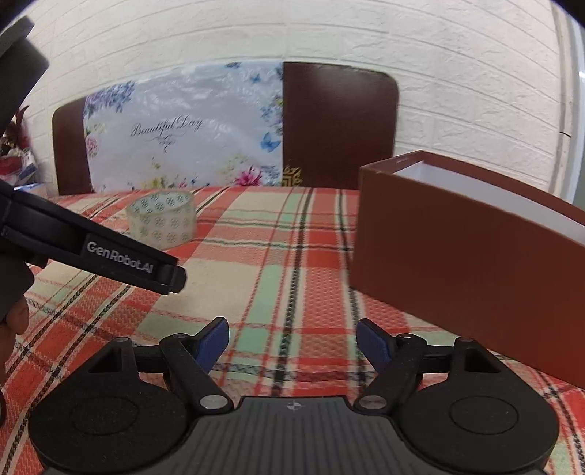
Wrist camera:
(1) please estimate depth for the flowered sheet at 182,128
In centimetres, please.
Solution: 43.1cm.
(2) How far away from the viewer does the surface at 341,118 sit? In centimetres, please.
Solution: 41.6cm.
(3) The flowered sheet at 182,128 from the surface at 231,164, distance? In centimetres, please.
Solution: 12.2cm.
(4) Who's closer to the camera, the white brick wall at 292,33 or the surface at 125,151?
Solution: The white brick wall at 292,33.
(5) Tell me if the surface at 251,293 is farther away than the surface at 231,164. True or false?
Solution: False.
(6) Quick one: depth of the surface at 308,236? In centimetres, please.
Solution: 30.0cm.
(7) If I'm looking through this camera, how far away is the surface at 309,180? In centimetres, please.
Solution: 47.2cm.
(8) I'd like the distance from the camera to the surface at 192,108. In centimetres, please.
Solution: 41.5cm.
